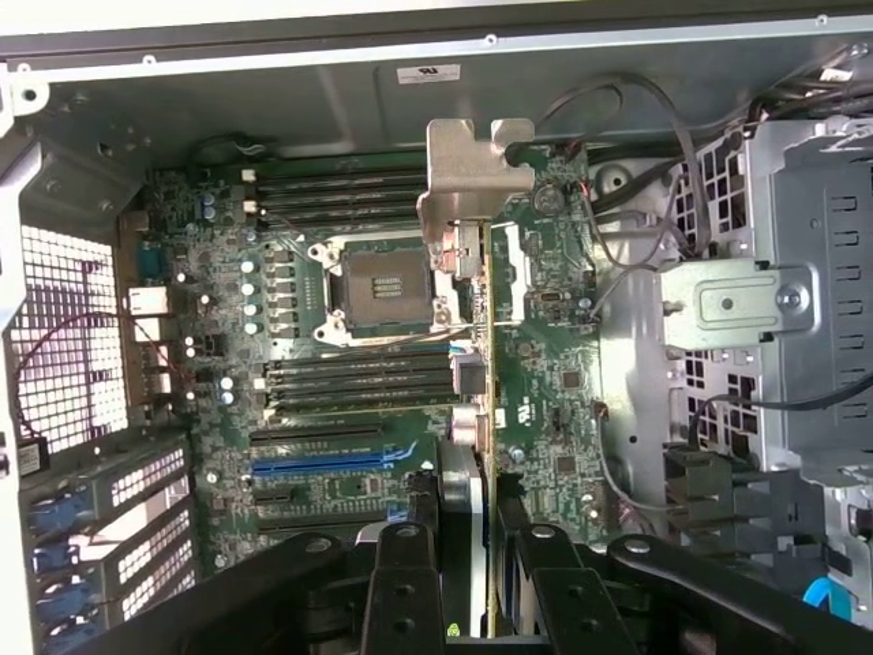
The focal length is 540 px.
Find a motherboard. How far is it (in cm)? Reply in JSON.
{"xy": [317, 335], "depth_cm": 36.5}
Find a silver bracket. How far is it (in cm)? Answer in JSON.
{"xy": [723, 303], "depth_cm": 29.0}
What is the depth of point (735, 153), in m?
0.302
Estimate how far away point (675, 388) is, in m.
0.389
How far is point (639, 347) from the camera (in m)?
0.389
